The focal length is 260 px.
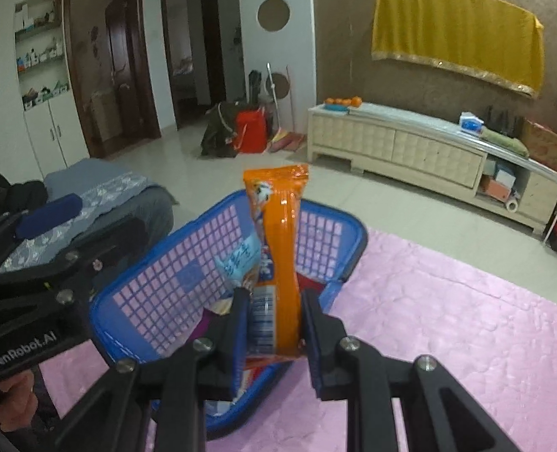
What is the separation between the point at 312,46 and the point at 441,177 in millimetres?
1302

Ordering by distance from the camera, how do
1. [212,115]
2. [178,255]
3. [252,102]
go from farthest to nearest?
[252,102], [212,115], [178,255]

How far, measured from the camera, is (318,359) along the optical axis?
0.08 metres

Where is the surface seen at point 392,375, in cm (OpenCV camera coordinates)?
(3.7, 4.8, 6.7)

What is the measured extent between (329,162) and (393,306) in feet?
5.07

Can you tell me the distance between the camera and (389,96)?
1.53 meters

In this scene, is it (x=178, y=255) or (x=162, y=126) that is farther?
(x=162, y=126)

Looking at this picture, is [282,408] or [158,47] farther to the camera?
[158,47]

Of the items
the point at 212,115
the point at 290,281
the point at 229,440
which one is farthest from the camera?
the point at 212,115

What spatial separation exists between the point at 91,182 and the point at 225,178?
3.193 feet

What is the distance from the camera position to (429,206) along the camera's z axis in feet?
4.21

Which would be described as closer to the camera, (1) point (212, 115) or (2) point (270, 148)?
(1) point (212, 115)

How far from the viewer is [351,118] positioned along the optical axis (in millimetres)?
1426

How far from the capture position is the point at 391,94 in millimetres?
1512

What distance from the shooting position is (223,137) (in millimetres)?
1824

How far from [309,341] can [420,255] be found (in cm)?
39.3

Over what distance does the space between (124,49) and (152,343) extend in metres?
3.30

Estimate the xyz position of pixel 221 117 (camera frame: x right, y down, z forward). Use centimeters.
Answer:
(-41.6, -79.1, 174.2)

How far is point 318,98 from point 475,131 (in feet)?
3.96

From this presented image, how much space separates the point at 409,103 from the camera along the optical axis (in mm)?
1470

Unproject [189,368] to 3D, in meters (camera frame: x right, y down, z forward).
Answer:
(-0.027, 0.043, 0.067)

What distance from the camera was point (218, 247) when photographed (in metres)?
0.33

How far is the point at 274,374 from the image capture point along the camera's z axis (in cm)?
14.9
